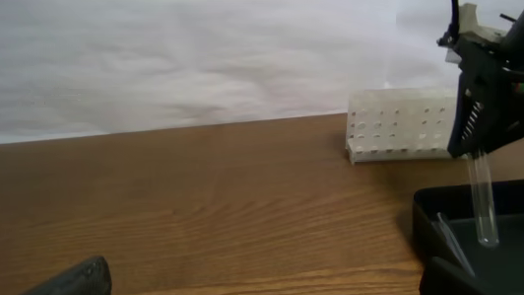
In image terms, is the white rack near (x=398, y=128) left of the end effector? Write 1 for yes and 0 for no. 0
How far must the jaws travel forward to reach the level of the white rack (inches)? Number only. 14.8
